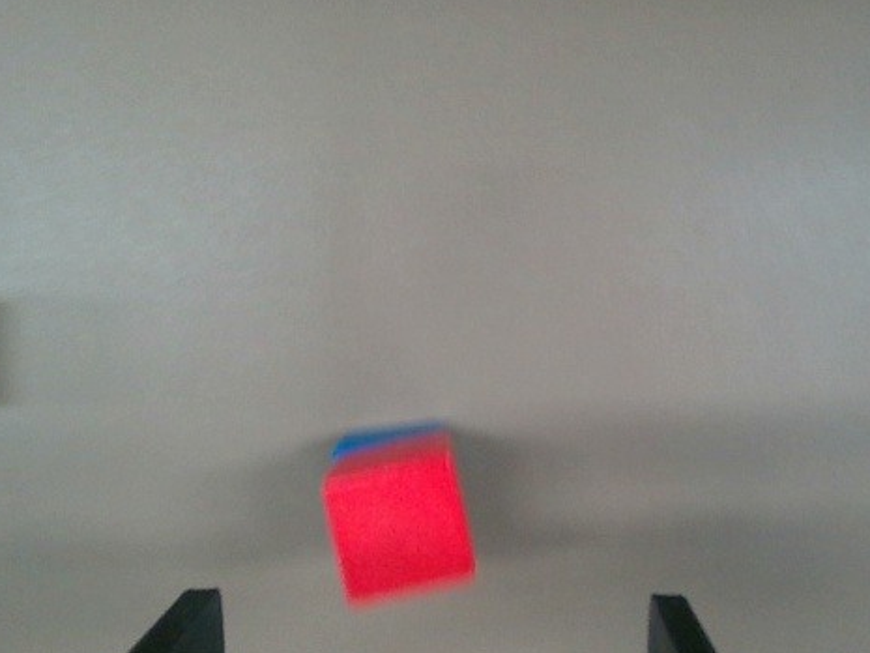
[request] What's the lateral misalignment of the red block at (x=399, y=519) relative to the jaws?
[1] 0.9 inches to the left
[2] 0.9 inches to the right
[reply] 1
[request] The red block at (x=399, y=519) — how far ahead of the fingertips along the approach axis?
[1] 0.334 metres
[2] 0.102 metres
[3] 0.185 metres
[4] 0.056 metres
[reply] 2
